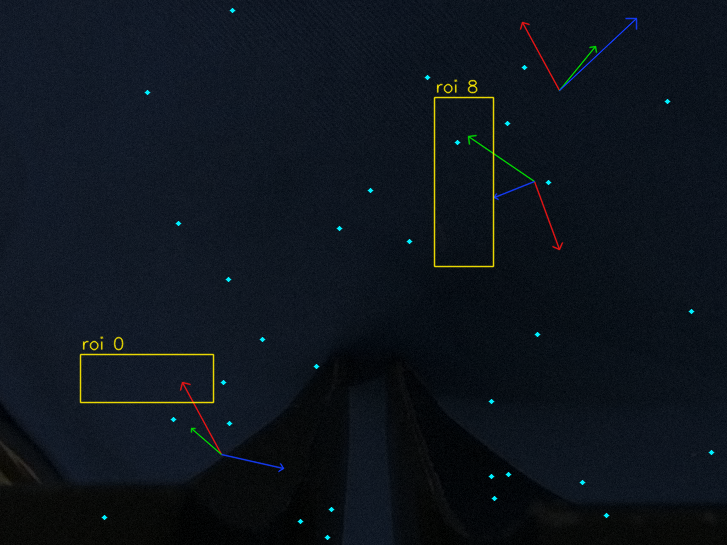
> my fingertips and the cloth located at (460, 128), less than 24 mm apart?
no
